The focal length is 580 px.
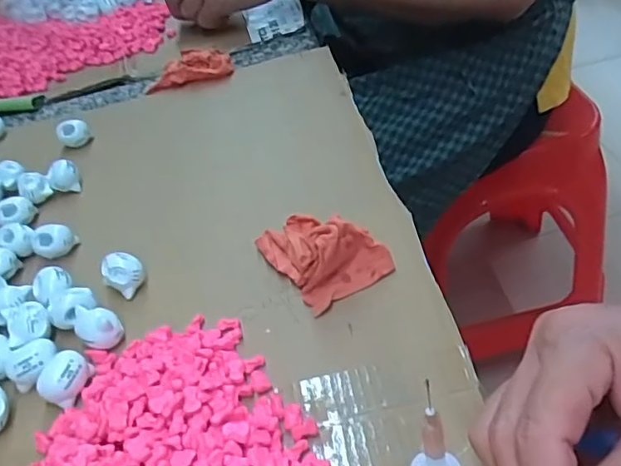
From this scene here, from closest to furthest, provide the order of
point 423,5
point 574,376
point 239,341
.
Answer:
point 574,376
point 239,341
point 423,5

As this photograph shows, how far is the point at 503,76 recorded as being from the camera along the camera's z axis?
63.1cm

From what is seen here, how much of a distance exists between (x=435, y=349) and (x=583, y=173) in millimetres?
628

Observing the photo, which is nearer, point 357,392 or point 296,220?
point 357,392

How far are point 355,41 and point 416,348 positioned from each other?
48.0cm

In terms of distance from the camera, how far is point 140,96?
20.35 inches

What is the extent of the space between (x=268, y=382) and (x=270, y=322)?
0.125ft

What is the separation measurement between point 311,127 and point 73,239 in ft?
0.634

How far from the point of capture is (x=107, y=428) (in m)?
0.260

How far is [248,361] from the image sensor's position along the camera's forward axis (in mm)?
288

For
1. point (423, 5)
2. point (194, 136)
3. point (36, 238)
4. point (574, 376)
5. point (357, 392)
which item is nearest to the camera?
point (574, 376)

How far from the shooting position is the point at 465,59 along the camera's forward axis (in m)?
0.625

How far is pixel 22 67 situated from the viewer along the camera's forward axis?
57.5cm

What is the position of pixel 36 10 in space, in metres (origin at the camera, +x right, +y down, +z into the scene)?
(-0.309, -0.251, 0.657)

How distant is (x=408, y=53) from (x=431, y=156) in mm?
116

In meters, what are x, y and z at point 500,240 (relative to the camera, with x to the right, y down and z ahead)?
(0.403, 0.015, 1.239)

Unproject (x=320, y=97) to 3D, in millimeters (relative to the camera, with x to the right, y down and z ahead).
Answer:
(8, -108, 465)

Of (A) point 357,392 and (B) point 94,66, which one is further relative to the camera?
(B) point 94,66

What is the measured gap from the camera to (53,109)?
532 millimetres

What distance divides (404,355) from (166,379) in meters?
0.114

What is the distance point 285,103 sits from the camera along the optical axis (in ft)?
1.533

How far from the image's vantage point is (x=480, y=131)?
0.659 meters

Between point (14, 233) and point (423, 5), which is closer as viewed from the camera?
point (14, 233)
